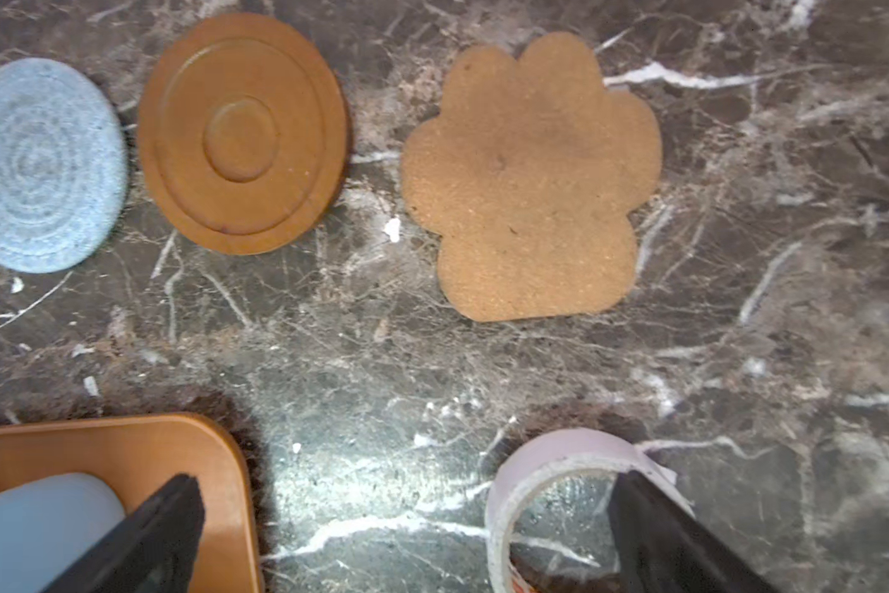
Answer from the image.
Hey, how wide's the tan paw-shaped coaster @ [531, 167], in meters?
~0.116 m

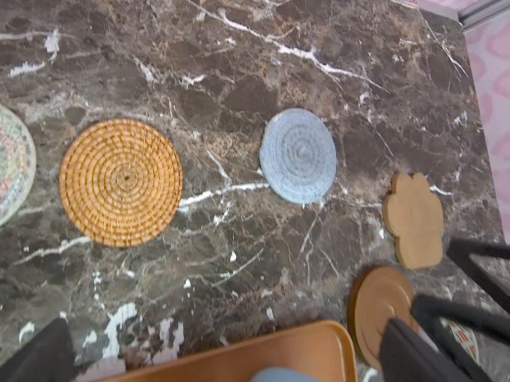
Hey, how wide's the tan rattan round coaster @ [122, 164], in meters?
~0.104 m

